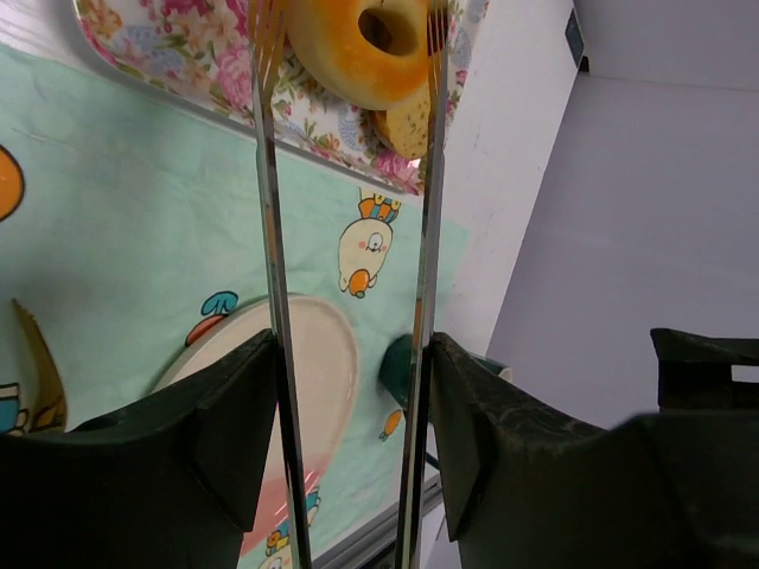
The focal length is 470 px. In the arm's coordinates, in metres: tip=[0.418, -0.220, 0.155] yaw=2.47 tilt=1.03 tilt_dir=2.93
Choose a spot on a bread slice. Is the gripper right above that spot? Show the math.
Bread slice: pixel (401, 125)
Spot straight below the gripper: (123, 248)
Gap right in the picture ≈ 0.190 m
Gap up in the picture ≈ 0.032 m
Picture right, in the arm's axes = (cos(yaw), sin(yaw)) = (cos(2.47), sin(2.47)) = (-0.783, 0.622)
Picture up, in the arm's axes = (-sin(yaw), cos(yaw)) = (-0.622, -0.783)
Move = gap right × picture right + gap up × picture up = 0.190 × (-0.783, 0.622) + 0.032 × (-0.622, -0.783) = (-0.169, 0.093) m
New position = tip + move = (0.418, -0.220) + (-0.169, 0.093) = (0.249, -0.127) m
Length of the move = √((-0.169)² + 0.093²) = 0.193 m
Lined up (within 0.02 m)? 0.193 ≥ 0.02, so no
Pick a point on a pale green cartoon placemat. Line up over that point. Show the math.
Pale green cartoon placemat: pixel (131, 234)
Spot straight below the gripper: (123, 248)
Gap right in the picture ≈ 0.005 m
Gap up in the picture ≈ 0.005 m
Picture right, in the arm's axes = (cos(yaw), sin(yaw)) = (cos(2.47), sin(2.47)) = (-0.783, 0.622)
Picture up, in the arm's axes = (-sin(yaw), cos(yaw)) = (-0.622, -0.783)
Move = gap right × picture right + gap up × picture up = 0.005 × (-0.783, 0.622) + 0.005 × (-0.622, -0.783) = (-0.007, -0.001) m
New position = tip + move = (0.418, -0.220) + (-0.007, -0.001) = (0.411, -0.221) m
Length of the move = √((-0.007)² + (-0.001)²) = 0.007 m
Lined up before moving (within 0.02 m)? 0.007 < 0.02, so yes
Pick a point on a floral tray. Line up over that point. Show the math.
Floral tray: pixel (183, 46)
Spot straight below the gripper: (123, 248)
Gap right in the picture ≈ 0.048 m
Gap up in the picture ≈ 0.083 m
Picture right, in the arm's axes = (cos(yaw), sin(yaw)) = (cos(2.47), sin(2.47)) = (-0.783, 0.622)
Picture up, in the arm's axes = (-sin(yaw), cos(yaw)) = (-0.622, -0.783)
Move = gap right × picture right + gap up × picture up = 0.048 × (-0.783, 0.622) + 0.083 × (-0.622, -0.783) = (-0.089, -0.035) m
New position = tip + move = (0.418, -0.220) + (-0.089, -0.035) = (0.329, -0.255) m
Length of the move = √((-0.089)² + (-0.035)²) = 0.096 m
Lined up before moving (within 0.02 m)? 0.096 ≥ 0.02, so no
